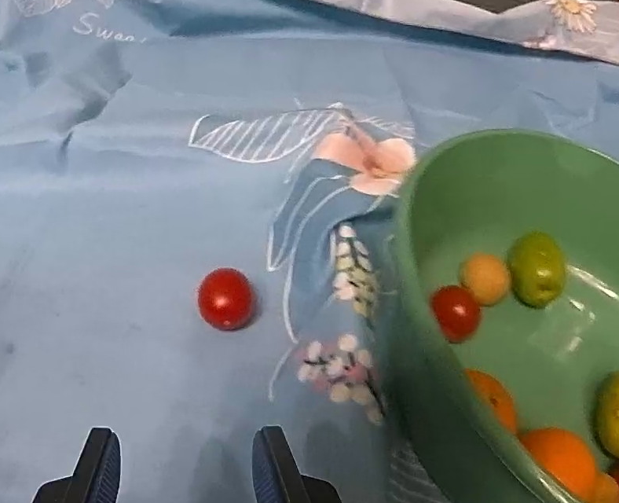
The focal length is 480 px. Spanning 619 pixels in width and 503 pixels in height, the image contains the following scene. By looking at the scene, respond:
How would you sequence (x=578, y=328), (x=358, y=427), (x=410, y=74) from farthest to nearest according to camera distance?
(x=410, y=74) > (x=578, y=328) > (x=358, y=427)

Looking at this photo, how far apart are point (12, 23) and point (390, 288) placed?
0.504 metres

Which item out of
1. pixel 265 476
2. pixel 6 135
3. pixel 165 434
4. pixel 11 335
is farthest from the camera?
pixel 6 135

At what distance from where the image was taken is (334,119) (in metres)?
0.302

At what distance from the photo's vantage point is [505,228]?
0.849 ft

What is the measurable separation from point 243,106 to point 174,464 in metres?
0.279

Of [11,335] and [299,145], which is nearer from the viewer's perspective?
[11,335]

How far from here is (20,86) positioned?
0.382 metres

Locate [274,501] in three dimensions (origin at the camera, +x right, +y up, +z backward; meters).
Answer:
(-0.005, -0.050, -0.088)

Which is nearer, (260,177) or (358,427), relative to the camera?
(358,427)

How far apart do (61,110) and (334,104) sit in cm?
21.2

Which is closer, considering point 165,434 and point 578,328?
point 165,434

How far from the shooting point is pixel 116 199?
28.3 centimetres

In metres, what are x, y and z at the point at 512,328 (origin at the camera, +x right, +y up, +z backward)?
(0.108, -0.036, -0.237)

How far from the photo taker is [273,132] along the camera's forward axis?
0.300 metres

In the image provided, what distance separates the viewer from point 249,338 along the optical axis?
0.221 meters

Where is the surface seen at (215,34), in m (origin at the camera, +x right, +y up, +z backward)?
(-0.094, 0.249, -0.508)

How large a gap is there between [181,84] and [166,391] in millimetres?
292

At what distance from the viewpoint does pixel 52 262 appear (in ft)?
0.801

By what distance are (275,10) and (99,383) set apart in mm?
461

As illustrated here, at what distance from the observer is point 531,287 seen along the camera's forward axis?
24.0 cm

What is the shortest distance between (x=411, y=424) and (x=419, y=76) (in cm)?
36.0

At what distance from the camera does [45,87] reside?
0.337m
